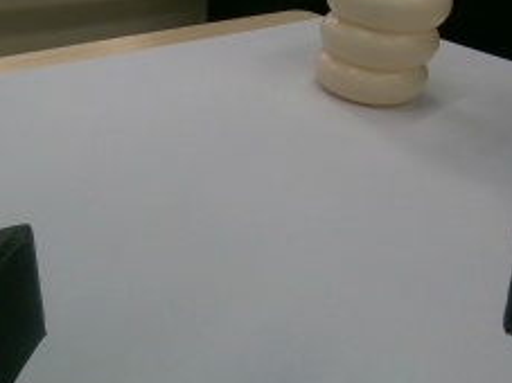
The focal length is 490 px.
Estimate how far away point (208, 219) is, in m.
0.282
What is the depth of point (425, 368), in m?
0.209
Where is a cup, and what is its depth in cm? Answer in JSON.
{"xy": [391, 5], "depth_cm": 37.8}
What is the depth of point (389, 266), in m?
0.260
